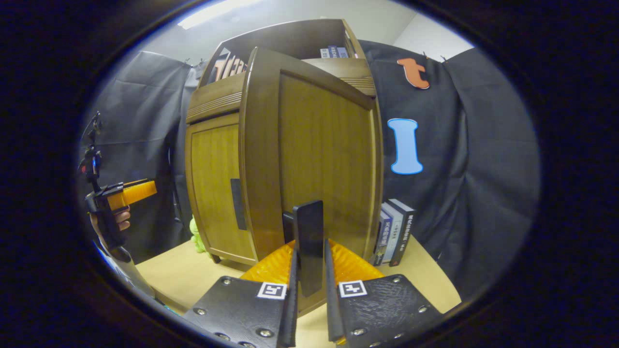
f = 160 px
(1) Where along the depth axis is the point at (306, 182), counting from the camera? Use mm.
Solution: 171 mm
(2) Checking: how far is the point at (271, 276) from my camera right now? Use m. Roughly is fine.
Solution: 0.08 m
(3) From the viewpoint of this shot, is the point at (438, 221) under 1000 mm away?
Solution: yes
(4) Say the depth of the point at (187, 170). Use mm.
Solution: 288 mm
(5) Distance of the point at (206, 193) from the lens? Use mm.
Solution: 302 mm
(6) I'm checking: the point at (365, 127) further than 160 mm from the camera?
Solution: yes
